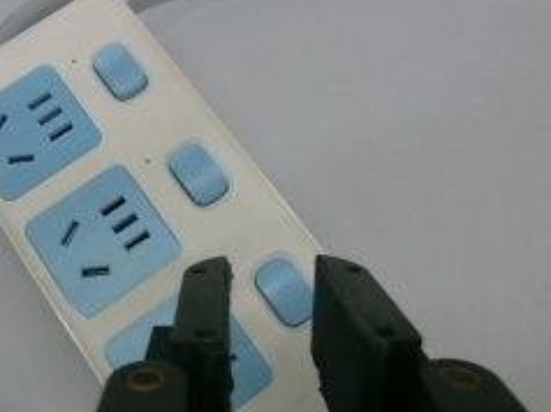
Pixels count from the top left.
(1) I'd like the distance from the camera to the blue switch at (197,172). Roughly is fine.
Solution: Close to 0.14 m.
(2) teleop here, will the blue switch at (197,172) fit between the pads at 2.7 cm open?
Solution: Yes.
